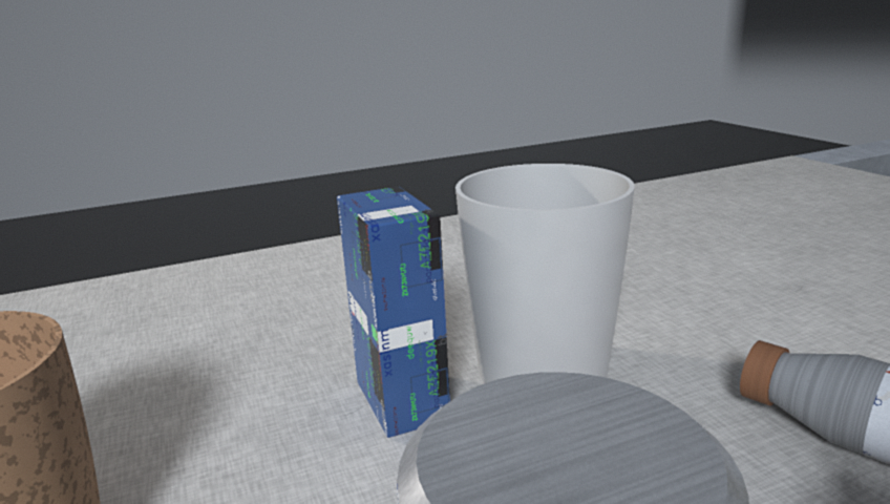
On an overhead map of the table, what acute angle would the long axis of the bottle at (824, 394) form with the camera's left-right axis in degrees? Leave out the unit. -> 44
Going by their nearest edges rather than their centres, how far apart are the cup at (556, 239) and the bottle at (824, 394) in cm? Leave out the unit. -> 6.6
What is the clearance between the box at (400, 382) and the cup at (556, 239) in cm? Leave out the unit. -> 2.2
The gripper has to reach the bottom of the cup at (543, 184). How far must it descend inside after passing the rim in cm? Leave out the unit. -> 10.8
